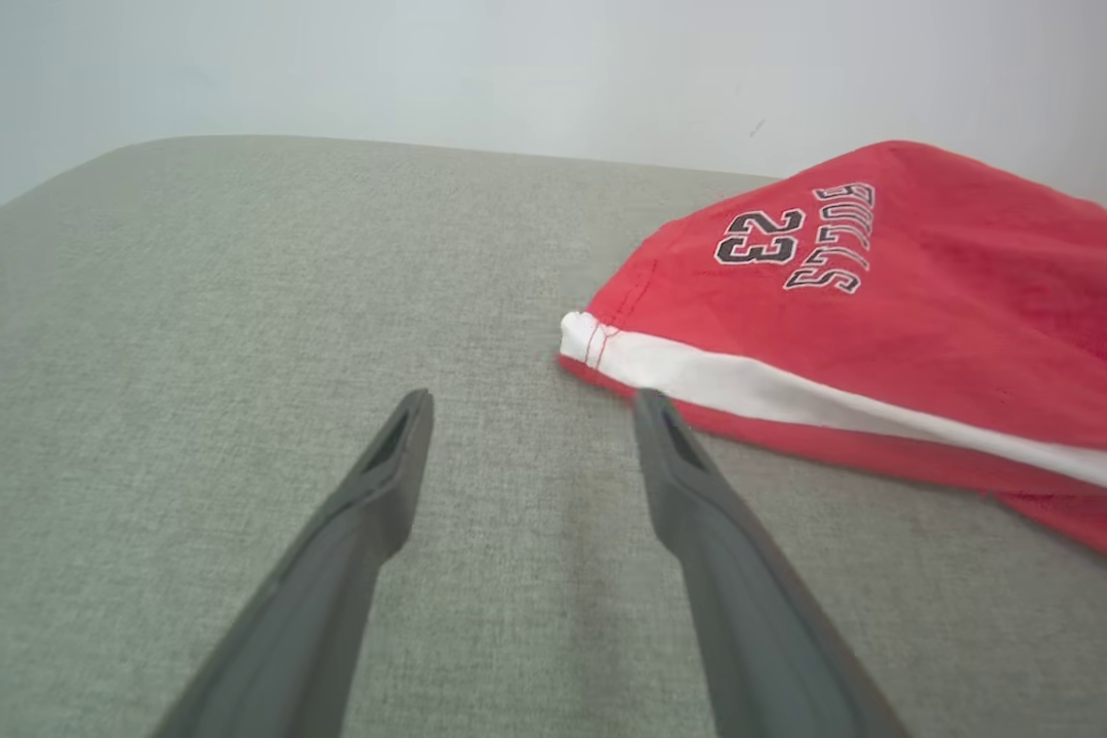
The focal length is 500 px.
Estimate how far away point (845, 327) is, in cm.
18.1
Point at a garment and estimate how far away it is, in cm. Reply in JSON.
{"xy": [902, 319], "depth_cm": 17.7}
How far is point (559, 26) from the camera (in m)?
0.477
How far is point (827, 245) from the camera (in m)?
0.208
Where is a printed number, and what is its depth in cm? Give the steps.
Location: (807, 278)
Edges: (790, 277), (860, 282)
Size in the image = √((860 − 790)² + (282 − 277)²) = 70 px
True size ≈ 2.7 cm
Distance from the camera = focal length × true size / size in the image = 500 × 2.7 / 70 = 19.3 cm
